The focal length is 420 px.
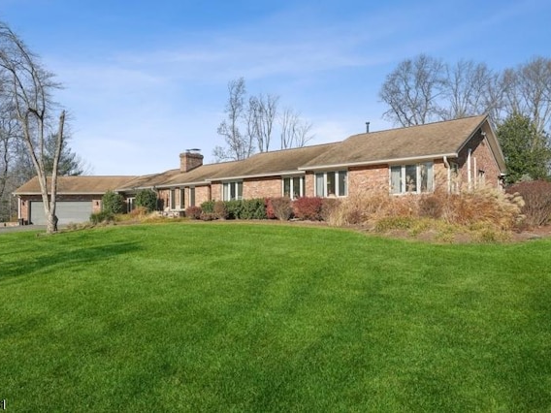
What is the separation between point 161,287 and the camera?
23.2 feet

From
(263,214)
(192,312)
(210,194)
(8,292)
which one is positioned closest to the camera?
(192,312)

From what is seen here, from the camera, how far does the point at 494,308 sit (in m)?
5.74

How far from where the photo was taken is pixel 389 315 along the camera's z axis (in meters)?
5.50

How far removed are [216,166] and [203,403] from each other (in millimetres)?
29341

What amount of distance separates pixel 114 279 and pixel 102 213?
19.3 m

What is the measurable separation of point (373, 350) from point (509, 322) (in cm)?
198

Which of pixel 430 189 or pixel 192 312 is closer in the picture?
pixel 192 312

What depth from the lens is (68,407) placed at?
343 centimetres

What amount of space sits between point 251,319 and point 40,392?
2.50m

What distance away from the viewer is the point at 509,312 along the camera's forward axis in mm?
5556

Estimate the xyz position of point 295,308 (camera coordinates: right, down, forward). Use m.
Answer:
(0.27, 1.41, 5.81)

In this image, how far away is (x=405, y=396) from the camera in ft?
11.8

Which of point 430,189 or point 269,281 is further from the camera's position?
point 430,189

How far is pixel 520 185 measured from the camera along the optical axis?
15537 mm

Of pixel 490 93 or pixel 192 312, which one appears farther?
pixel 490 93

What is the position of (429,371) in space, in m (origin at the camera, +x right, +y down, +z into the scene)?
(1.44, 1.55, 4.01)

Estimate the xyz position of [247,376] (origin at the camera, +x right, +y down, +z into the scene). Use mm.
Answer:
(-260, 1592, 3942)

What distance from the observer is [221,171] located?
29.2 meters

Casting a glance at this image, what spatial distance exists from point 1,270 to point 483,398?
30.7 ft

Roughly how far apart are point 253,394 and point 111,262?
6792mm

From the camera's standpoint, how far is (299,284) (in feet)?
23.0

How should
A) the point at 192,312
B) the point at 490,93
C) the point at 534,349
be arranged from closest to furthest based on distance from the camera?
1. the point at 534,349
2. the point at 192,312
3. the point at 490,93
